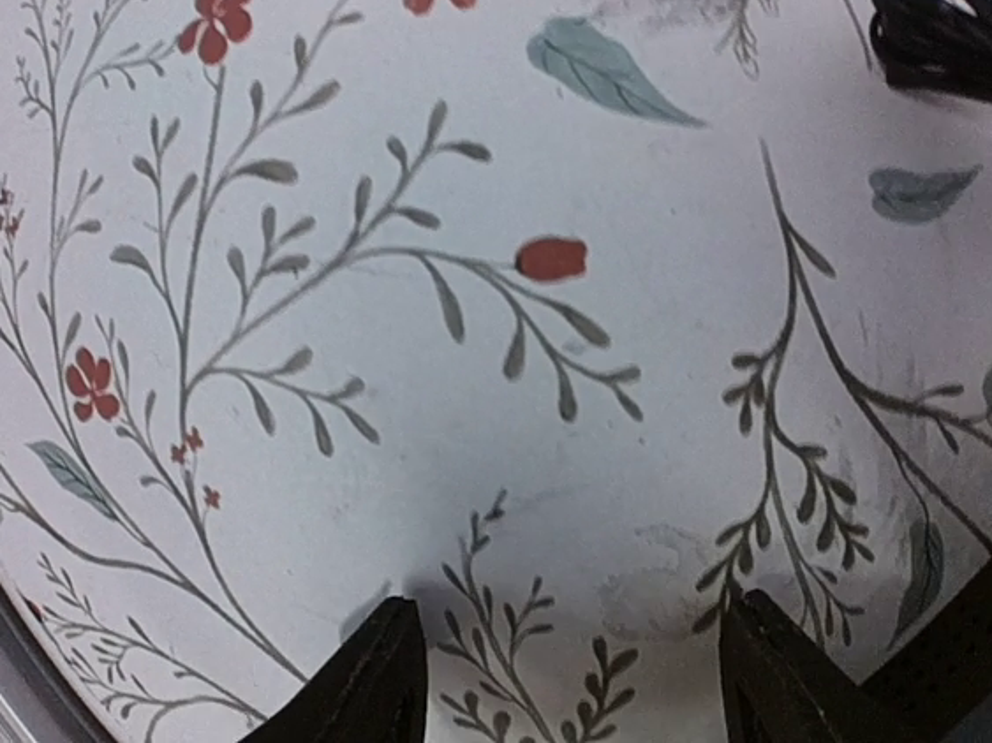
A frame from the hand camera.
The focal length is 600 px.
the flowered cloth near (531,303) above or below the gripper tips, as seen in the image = above
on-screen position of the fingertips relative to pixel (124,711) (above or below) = above
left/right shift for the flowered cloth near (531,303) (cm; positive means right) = -0.7
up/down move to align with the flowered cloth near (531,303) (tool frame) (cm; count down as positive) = -4.9
